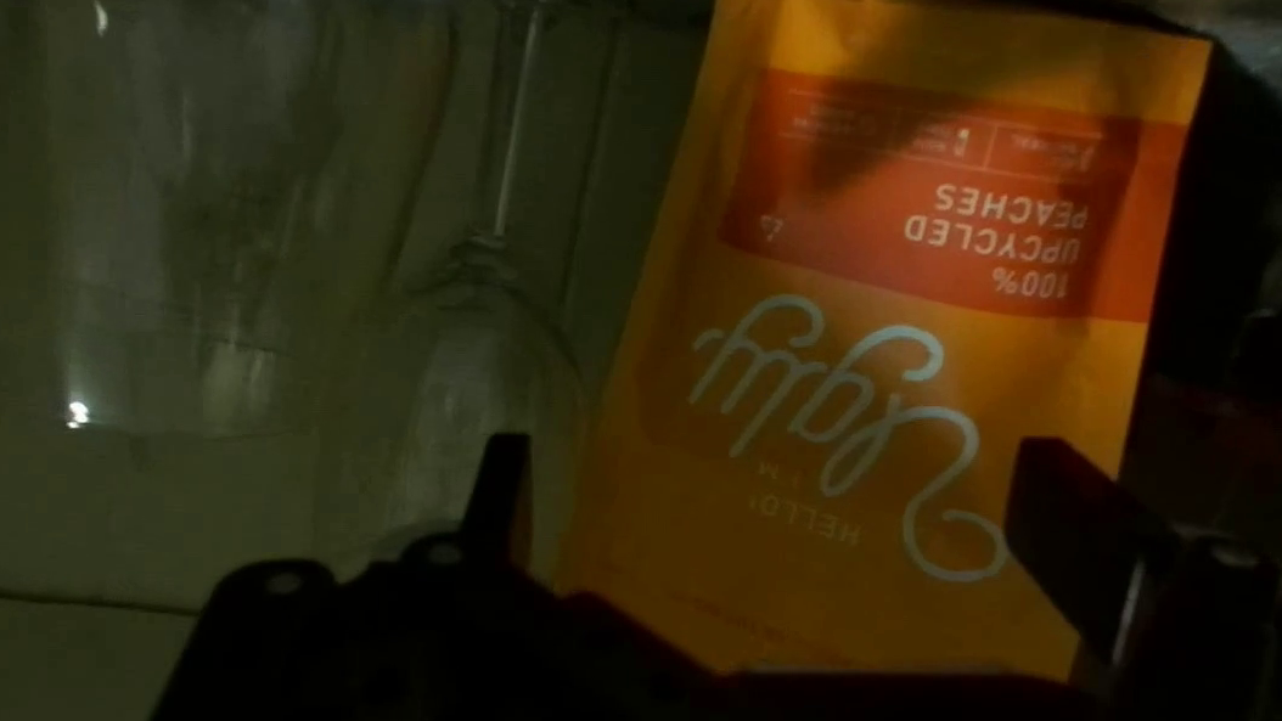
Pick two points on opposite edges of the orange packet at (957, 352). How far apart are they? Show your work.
Actual span ≈ 12.3 cm
Opposite edges: (646, 257), (1134, 407)
Apparent span = sqrt((1134 - 646)^2 + (407 - 257)^2) = 511 px
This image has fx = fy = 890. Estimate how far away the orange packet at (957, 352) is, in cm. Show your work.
Depth = focal length * actual span / apparent span = 890 * 12.3 / 511 = 21.4 cm
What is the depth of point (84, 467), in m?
0.339
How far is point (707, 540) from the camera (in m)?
0.246
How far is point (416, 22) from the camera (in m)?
0.159
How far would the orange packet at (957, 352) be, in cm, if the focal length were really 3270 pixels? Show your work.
Depth = focal length * actual span / apparent span = 3270 * 12.3 / 511 = 78.7 cm
